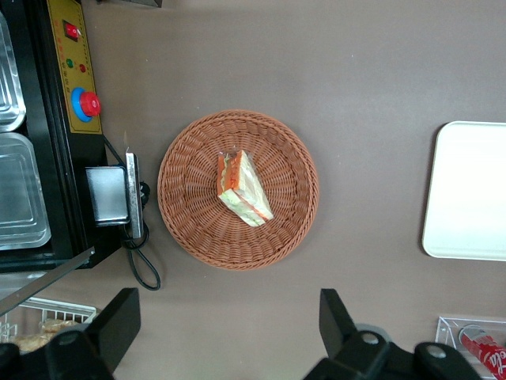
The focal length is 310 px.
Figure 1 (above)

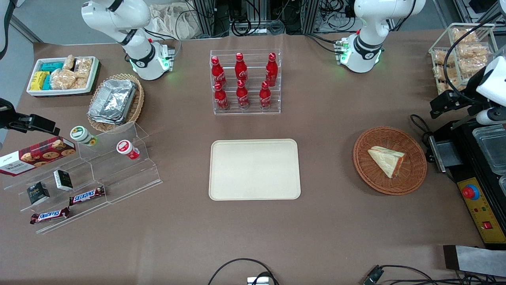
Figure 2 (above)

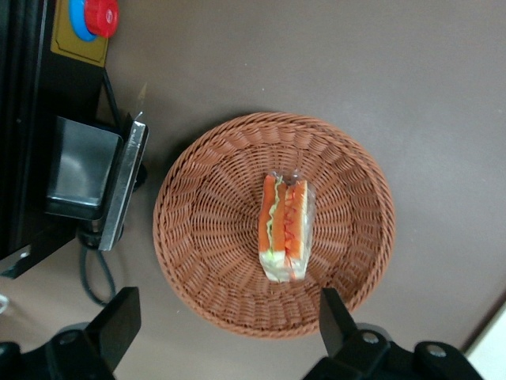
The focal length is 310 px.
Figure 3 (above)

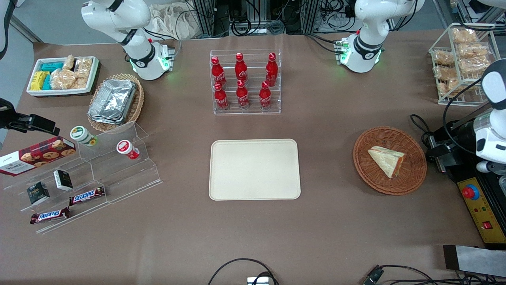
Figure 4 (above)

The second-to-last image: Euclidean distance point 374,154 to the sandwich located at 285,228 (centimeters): 17
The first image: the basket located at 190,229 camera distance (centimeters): 59
